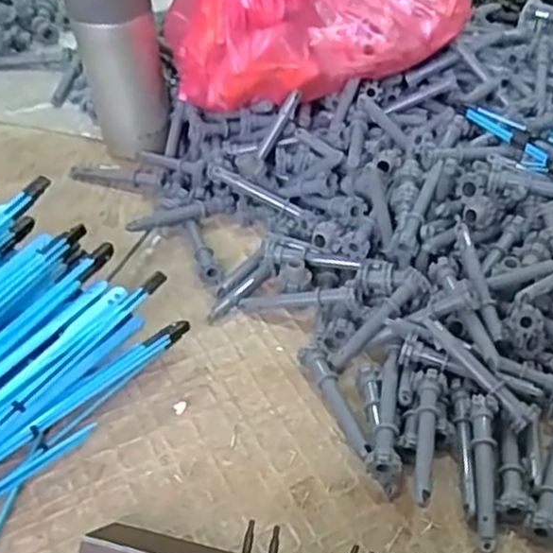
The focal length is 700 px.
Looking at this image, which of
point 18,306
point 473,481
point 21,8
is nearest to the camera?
point 473,481

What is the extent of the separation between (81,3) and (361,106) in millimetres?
238

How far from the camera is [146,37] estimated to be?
2.131ft

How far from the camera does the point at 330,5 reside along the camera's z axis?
0.593 m

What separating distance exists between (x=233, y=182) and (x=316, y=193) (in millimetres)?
74

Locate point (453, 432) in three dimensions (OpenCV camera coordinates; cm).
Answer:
(11.1, 9.8, 42.5)

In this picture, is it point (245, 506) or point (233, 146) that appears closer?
point (245, 506)

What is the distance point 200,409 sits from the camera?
18.59 inches

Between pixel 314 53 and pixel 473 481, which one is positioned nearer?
pixel 473 481

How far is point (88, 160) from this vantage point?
0.713 meters

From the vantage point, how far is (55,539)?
406mm

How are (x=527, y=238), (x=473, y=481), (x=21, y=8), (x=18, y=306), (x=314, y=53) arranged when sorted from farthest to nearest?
(x=21, y=8) > (x=314, y=53) > (x=527, y=238) > (x=18, y=306) > (x=473, y=481)

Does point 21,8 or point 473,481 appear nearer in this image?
point 473,481

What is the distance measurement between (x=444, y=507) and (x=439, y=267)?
17.3 centimetres

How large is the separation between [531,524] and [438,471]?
6.7cm

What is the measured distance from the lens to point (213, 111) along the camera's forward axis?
675 mm

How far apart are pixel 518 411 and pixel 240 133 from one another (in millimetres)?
372

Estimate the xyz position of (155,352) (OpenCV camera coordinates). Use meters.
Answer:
(-0.079, 0.052, 0.485)

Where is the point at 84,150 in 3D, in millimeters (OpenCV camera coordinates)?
(-179, -117, 726)

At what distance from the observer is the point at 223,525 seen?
0.404 metres

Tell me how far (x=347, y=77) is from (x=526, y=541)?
41.8 cm

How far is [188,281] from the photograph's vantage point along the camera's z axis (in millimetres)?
573

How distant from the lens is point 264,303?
0.540m
